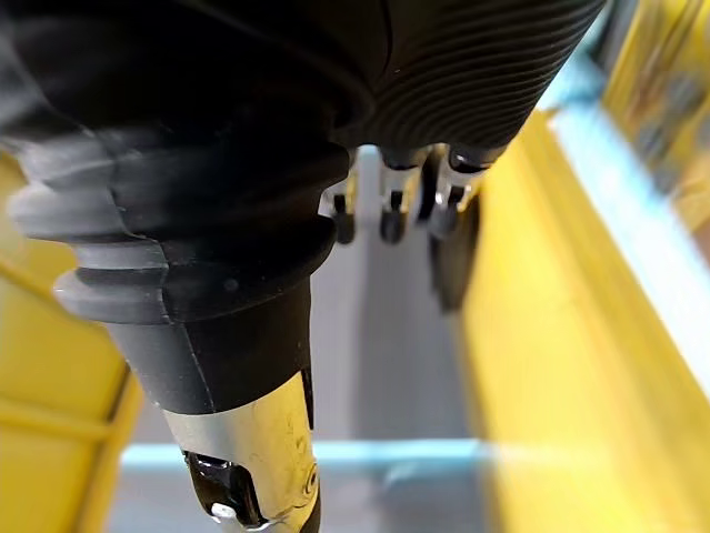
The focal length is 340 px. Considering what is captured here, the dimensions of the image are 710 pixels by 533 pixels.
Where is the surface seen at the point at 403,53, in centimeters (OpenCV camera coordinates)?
(1.0, -4.1, 6.8)

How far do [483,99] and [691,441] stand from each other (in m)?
0.218

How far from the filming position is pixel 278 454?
0.294 ft

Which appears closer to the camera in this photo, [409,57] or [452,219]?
[409,57]

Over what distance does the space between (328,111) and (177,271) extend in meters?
0.041

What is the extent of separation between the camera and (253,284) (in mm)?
63

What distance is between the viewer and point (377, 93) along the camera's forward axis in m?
0.075

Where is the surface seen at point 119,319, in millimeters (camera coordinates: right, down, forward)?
(-43, 10, 61)

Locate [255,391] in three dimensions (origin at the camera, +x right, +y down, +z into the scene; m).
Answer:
(-0.024, 0.030, 0.080)

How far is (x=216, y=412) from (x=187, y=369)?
1.5 centimetres

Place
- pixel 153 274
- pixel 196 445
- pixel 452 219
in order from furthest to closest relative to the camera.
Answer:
pixel 452 219 > pixel 196 445 > pixel 153 274

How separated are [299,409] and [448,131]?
0.088 metres

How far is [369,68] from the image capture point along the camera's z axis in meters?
0.065

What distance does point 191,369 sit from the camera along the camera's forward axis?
0.233ft

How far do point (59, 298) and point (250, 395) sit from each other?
4.4cm

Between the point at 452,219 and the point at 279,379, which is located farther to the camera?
the point at 452,219

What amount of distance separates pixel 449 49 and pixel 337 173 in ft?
0.108

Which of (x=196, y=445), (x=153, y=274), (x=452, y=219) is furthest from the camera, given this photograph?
(x=452, y=219)

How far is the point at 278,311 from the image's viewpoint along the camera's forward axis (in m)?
0.075

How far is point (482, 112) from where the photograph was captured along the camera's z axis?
0.089 meters

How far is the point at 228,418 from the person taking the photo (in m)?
0.079

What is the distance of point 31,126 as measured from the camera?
4.8 centimetres

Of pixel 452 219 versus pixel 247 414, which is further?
pixel 452 219
